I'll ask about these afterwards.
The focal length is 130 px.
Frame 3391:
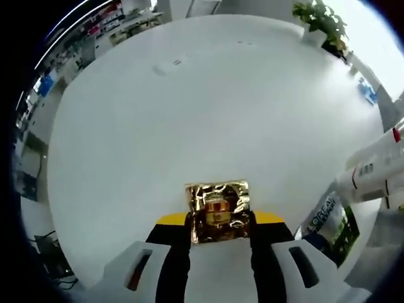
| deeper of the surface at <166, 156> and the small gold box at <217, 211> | The surface at <166, 156> |
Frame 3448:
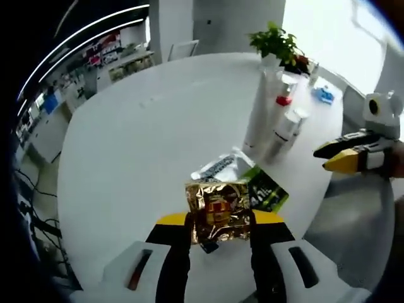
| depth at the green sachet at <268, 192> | 22.7 centimeters |
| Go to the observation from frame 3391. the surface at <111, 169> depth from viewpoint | 14.5 centimeters |
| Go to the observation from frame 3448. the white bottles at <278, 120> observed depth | 21.6 centimeters |
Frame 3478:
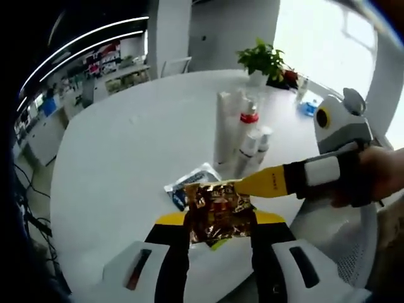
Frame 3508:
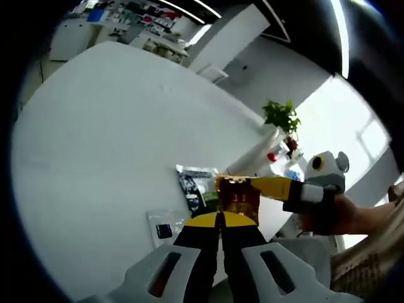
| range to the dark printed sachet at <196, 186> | 26.0 centimeters |
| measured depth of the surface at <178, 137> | 32.4 centimeters |
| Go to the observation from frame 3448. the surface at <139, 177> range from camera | 24.2 centimeters |
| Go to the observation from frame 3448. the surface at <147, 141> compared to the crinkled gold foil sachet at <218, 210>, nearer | The crinkled gold foil sachet at <218, 210> |
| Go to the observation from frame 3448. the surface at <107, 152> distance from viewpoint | 27.6 centimeters |
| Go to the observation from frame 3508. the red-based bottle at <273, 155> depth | 29.7 centimeters |
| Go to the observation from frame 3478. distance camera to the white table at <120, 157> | 30.4 centimeters |
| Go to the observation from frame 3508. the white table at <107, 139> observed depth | 18.2 centimeters |
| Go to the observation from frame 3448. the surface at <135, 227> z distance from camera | 18.1 centimeters |
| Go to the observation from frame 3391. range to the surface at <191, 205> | 13.3 centimeters |
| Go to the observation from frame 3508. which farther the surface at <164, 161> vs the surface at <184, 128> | The surface at <184, 128> |
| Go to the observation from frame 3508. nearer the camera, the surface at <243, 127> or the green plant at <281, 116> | The surface at <243, 127> |
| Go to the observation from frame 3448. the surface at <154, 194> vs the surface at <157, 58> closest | The surface at <154, 194> |
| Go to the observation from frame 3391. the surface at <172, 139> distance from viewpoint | 16.1 centimeters |
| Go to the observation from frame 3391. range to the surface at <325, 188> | 14.1 centimeters |
